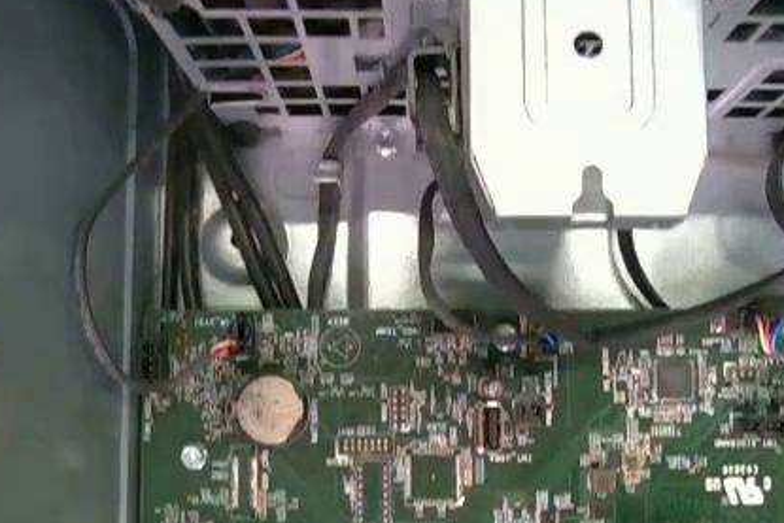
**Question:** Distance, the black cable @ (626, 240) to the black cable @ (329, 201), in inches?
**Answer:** Best guess: 3.8 inches.

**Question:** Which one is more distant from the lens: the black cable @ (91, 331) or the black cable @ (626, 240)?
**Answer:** The black cable @ (626, 240) is farther.

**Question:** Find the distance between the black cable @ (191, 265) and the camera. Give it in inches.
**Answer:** Close to 9.6 inches.

